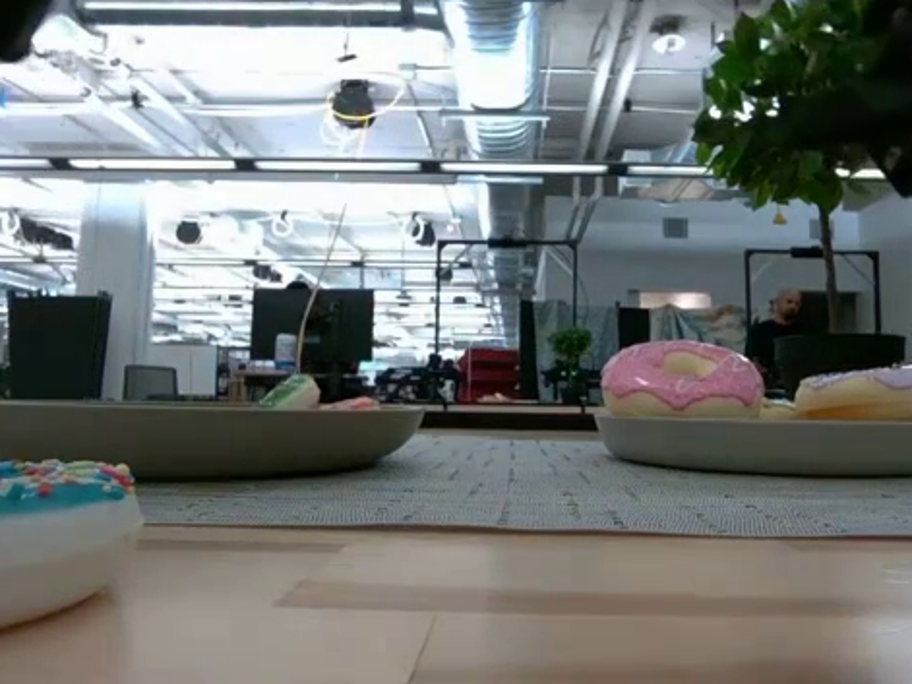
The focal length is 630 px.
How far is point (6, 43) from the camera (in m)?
0.28
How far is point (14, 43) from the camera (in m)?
0.28
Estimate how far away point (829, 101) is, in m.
0.38
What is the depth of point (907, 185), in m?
0.43
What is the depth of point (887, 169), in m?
0.45
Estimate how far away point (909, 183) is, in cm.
42.5
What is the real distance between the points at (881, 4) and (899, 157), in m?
0.10
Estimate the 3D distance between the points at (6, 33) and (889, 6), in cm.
48.7
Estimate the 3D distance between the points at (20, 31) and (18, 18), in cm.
0.6
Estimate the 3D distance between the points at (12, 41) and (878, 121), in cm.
44.5
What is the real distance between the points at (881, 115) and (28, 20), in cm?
43.4
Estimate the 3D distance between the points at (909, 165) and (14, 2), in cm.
52.6
